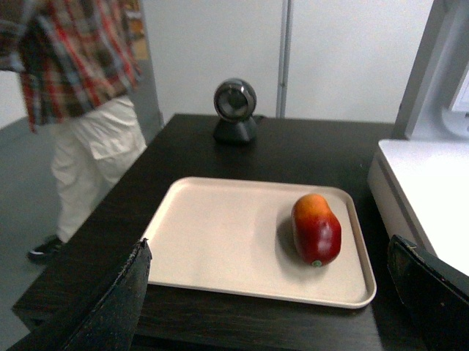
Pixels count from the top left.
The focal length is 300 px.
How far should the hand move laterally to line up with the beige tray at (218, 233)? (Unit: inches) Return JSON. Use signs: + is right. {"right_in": -1.6}
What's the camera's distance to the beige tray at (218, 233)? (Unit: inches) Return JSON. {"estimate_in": 16.9}
